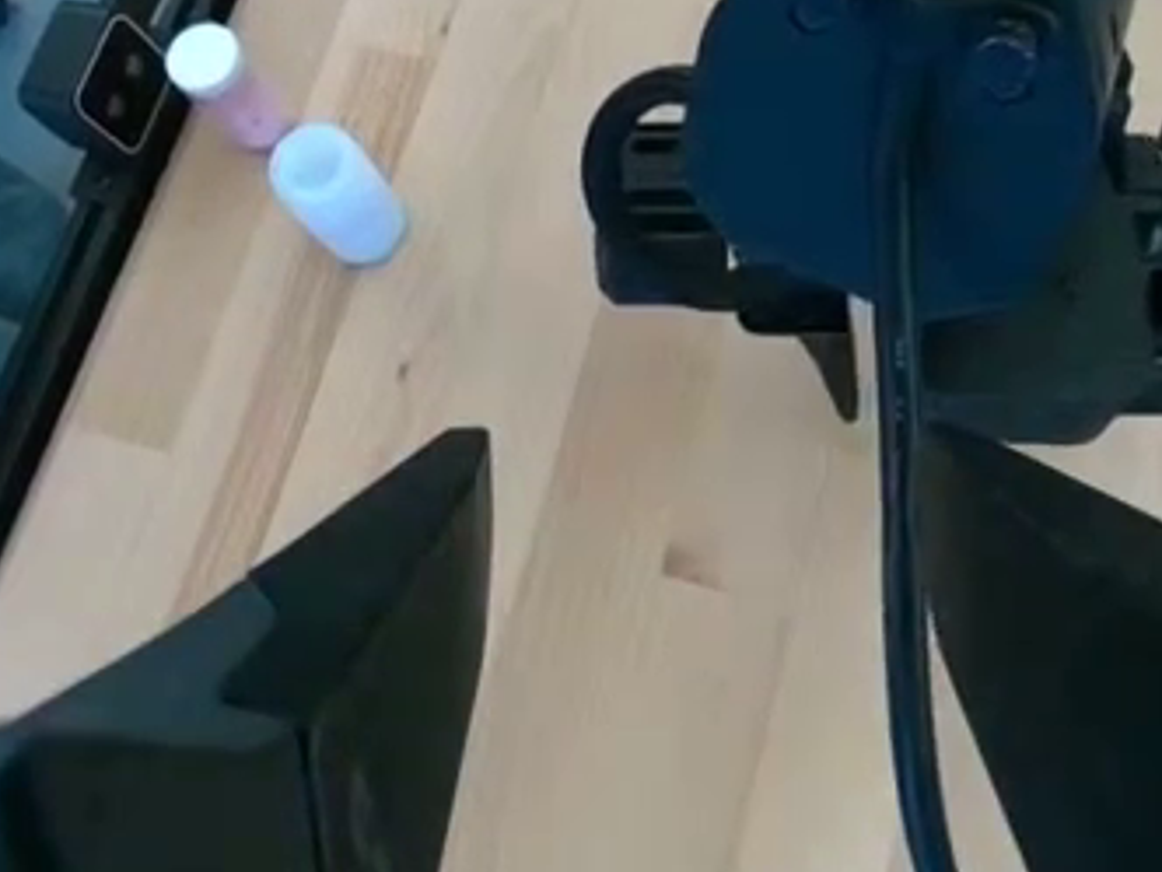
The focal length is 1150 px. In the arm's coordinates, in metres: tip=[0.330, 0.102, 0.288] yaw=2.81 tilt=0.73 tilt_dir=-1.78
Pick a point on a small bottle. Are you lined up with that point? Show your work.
Small bottle: at (323, 180)
Where the gripper would land if lowered vertically: (739, 659)
Offset right in the picture ≈ -0.135 m
Offset up in the picture ≈ 0.151 m
Picture right, in the arm's axes = (cos(yaw), sin(yaw)) = (cos(2.81), sin(2.81)) = (-0.946, 0.326)
Picture up, in the arm's axes = (-sin(yaw), cos(yaw)) = (-0.326, -0.946)
Move = offset right × picture right + offset up × picture up = -0.135 × (-0.946, 0.326) + 0.151 × (-0.326, -0.946) = (0.078, -0.187) m
Goal = tip + move = (0.330, 0.102) + (0.078, -0.187) = (0.408, -0.085) m
Length of the move = √(0.078² + (-0.187)²) = 0.203 m
Lined up (within 0.02 m)? 0.203 ≥ 0.02, so no
